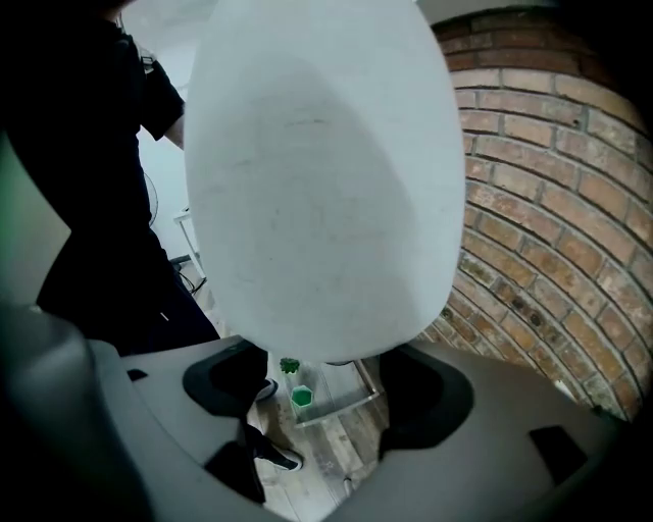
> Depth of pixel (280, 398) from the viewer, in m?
about 0.504 metres
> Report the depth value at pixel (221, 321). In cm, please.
about 109.9 centimetres
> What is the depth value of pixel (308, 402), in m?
about 0.404 metres
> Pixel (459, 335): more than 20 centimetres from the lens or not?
yes
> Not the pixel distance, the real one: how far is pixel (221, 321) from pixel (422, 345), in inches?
about 57.1 inches
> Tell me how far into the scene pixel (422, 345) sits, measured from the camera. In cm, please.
about 6.0 centimetres
